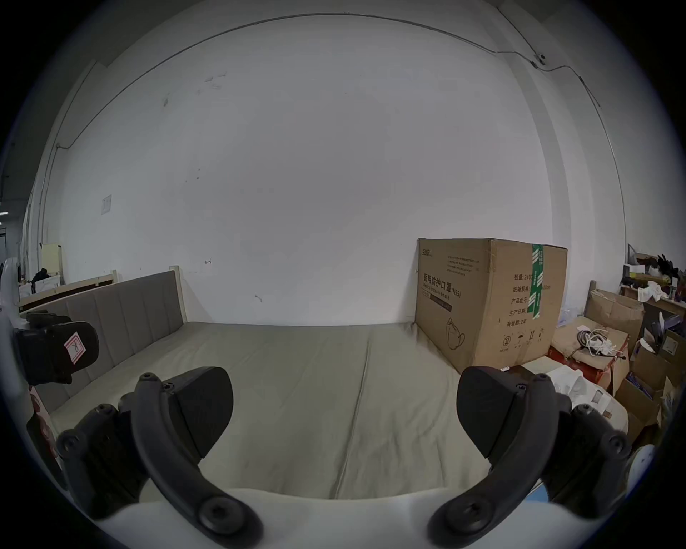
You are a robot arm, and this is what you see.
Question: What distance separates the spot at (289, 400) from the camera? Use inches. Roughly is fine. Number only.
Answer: 21

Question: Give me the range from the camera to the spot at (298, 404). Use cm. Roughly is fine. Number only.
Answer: 52

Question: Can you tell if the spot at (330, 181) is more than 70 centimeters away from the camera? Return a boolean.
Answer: true

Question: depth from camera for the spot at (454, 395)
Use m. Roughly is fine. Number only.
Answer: 0.52

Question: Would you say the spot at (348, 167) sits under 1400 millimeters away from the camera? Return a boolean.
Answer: true

